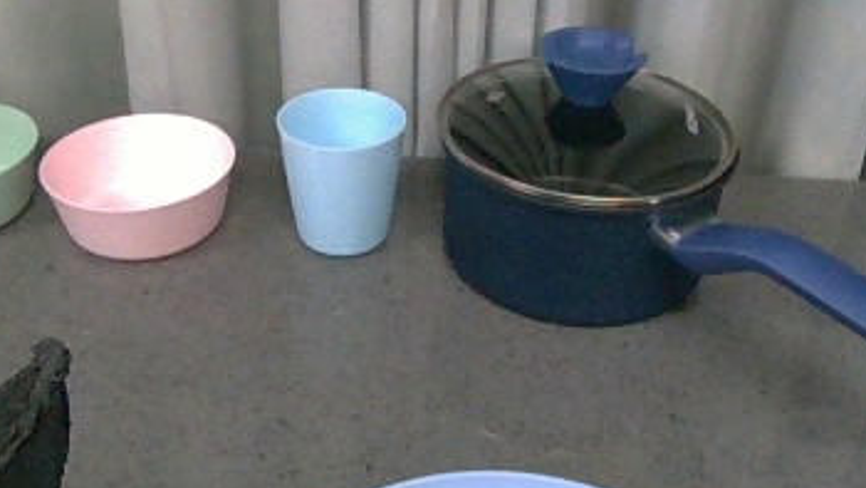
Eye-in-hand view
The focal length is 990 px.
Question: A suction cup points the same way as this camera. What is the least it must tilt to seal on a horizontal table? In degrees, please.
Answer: 56

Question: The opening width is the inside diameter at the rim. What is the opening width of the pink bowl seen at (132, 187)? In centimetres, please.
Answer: 11

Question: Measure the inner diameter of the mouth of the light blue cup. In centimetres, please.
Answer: 8

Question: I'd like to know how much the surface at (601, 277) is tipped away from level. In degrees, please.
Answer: 84

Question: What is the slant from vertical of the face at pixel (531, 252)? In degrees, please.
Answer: 6

